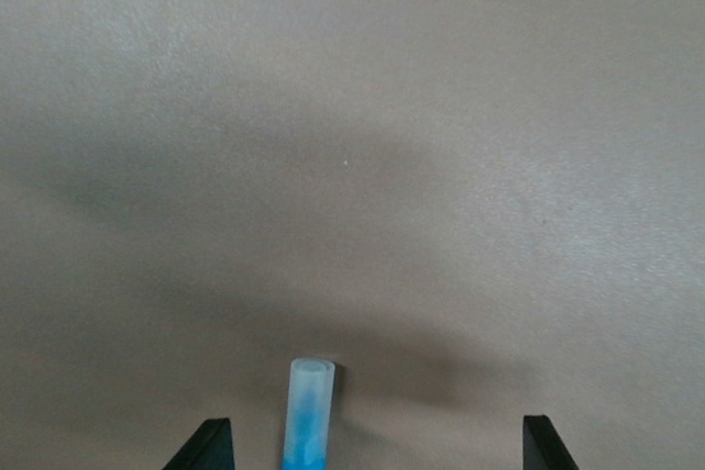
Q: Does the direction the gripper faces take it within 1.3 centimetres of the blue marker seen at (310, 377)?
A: nope
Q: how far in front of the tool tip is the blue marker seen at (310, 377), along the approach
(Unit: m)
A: 0.008
